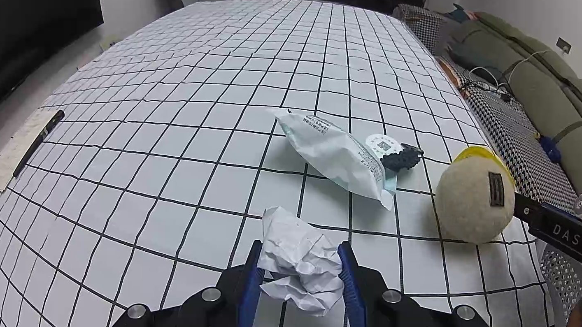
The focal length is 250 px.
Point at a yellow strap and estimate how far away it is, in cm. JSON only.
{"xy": [478, 151], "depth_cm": 16.9}
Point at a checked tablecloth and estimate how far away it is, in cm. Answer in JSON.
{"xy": [178, 140], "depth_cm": 23.2}
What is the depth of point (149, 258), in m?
0.152
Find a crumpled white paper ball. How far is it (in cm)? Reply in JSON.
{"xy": [301, 263], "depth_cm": 10.3}
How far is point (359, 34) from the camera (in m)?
0.501
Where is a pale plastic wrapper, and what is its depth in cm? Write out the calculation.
Position in the image: (338, 160)
Edges: (273, 110), (392, 193)
Apparent size = √((392 − 273)² + (193 − 110)²) = 145 px
Real size ≈ 11.0 cm
Depth = focal length × real size / apparent size = 250 × 11.0 / 145 = 19.0 cm
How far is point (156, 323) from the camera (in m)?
0.063
